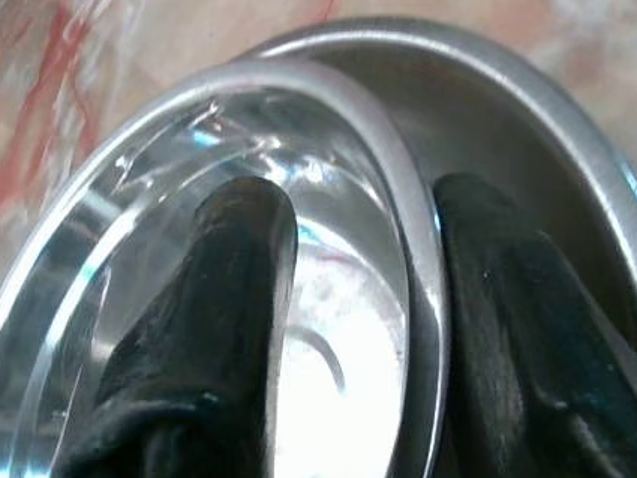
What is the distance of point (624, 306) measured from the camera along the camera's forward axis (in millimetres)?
91

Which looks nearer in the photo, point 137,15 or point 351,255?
point 351,255

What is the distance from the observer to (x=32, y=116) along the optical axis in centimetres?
38.1

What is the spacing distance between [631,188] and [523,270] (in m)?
0.045

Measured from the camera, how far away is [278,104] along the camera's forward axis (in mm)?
127

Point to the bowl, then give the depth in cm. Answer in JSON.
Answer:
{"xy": [331, 355], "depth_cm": 13.9}

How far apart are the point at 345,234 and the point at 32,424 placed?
0.347ft

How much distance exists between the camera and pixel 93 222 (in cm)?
17.4

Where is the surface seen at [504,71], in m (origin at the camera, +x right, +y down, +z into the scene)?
(0.037, -0.033, 0.118)

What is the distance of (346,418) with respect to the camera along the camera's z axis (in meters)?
0.131

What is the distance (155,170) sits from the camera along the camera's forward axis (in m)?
0.162

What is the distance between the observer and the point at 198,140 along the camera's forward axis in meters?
0.153

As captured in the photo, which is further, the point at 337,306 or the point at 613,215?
the point at 337,306

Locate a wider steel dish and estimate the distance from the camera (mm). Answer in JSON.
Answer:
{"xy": [562, 177], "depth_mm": 107}

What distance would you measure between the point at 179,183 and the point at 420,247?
3.93 inches

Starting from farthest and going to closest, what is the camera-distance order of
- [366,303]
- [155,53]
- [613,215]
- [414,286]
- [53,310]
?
[155,53]
[53,310]
[366,303]
[613,215]
[414,286]

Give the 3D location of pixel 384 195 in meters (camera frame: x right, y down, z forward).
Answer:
(0.011, -0.007, 0.096)

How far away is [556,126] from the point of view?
0.107m

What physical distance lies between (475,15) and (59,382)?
15.8 centimetres
